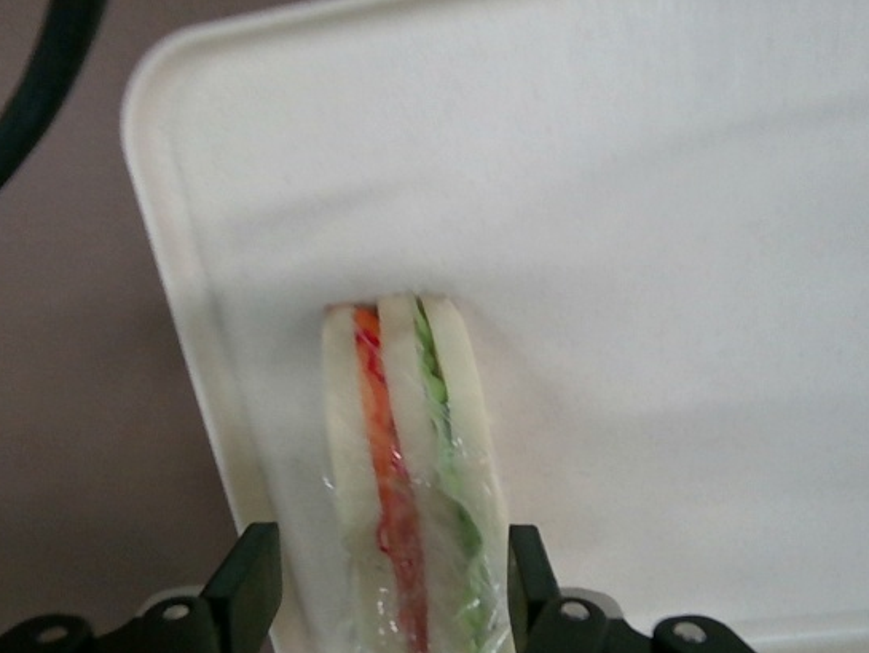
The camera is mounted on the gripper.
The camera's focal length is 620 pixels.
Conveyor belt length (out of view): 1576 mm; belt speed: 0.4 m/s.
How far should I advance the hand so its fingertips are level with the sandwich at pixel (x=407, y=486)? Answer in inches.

0.7 inches

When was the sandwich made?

I can't tell from the photo when the sandwich was made.

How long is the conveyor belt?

The conveyor belt is 1576 mm long.

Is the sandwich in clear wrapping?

Yes, it is.

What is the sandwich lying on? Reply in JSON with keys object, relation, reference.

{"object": "sandwich", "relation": "on", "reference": "white tray"}

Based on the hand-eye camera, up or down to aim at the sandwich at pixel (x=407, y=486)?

up

